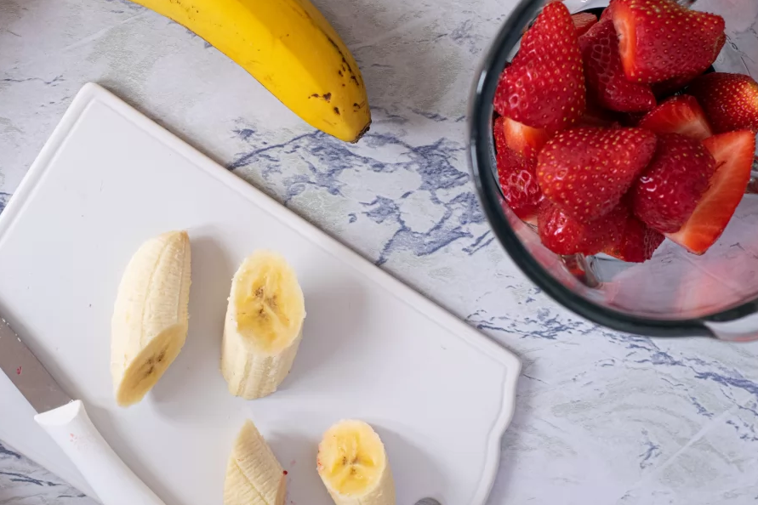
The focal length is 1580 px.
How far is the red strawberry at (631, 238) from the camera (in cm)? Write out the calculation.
Opposite edges: (634, 215), (605, 255)
Actual span: about 2.0 cm
Span in the image = sqrt((634 - 605)^2 + (255 - 215)^2) = 49 px
Distance = focal length * actual span / span in the image = 1580 * 2.0 / 49 = 64.5 cm
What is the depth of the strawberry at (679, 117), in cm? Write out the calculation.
Opposite edges: (639, 121), (712, 133)
Actual span: about 2.9 cm
Span in the image = sqrt((712 - 639)^2 + (133 - 121)^2) = 74 px
Distance = focal length * actual span / span in the image = 1580 * 2.9 / 74 = 61.9 cm
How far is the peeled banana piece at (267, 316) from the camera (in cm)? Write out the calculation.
Opposite edges: (274, 252), (253, 399)
Actual span: about 6.7 cm
Span in the image = sqrt((274 - 253)^2 + (399 - 252)^2) = 148 px
Distance = focal length * actual span / span in the image = 1580 * 6.7 / 148 = 71.5 cm
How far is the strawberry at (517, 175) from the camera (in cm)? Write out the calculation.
Opposite edges: (504, 118), (521, 219)
Actual span: about 4.2 cm
Span in the image = sqrt((521 - 504)^2 + (219 - 118)^2) = 102 px
Distance = focal length * actual span / span in the image = 1580 * 4.2 / 102 = 65.1 cm
